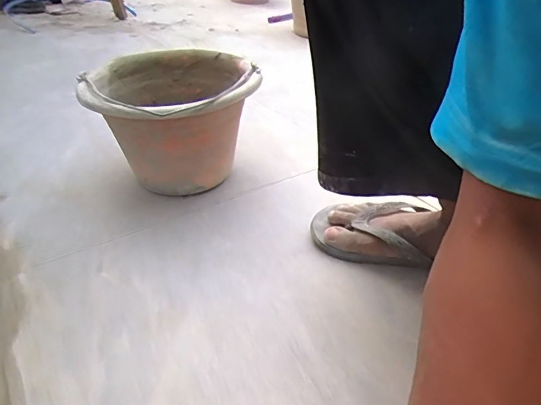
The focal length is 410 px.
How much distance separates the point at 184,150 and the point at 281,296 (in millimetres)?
238

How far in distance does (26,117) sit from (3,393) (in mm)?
646

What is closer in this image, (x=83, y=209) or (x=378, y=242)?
(x=378, y=242)

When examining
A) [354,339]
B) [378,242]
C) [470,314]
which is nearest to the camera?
[470,314]

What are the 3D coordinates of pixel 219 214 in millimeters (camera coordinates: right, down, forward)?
(-73, 17, 589)

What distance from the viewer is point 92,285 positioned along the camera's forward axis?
480 millimetres

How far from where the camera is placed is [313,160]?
0.728 m

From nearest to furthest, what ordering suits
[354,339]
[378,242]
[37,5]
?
[354,339] → [378,242] → [37,5]

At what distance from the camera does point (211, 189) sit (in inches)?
24.90

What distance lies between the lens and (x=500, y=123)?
7.58 inches

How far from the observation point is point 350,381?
39.7 centimetres

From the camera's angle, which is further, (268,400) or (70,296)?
(70,296)

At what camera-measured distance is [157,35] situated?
1.369 m

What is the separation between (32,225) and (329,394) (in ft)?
1.446

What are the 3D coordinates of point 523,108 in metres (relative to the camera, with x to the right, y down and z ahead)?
(0.113, -0.042, 0.184)

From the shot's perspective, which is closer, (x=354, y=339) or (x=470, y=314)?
(x=470, y=314)

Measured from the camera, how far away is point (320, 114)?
1.357 ft

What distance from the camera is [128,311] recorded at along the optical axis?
457mm

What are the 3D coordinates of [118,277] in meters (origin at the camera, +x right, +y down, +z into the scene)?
(-0.180, 0.089, 0.487)

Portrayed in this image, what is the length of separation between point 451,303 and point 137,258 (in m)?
0.404

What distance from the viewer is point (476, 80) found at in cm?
20.3

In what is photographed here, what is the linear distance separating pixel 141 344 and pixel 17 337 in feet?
0.401

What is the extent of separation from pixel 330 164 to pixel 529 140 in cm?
24.6
